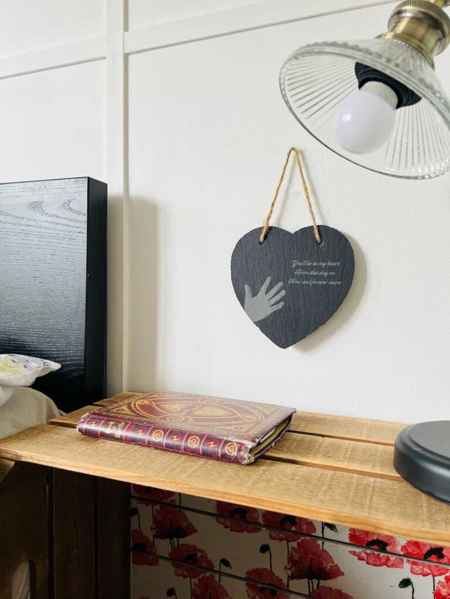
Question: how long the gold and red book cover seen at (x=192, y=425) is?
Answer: 182 millimetres

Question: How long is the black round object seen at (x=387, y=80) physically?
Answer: 51 millimetres

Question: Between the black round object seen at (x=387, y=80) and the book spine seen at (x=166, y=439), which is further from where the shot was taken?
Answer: the book spine

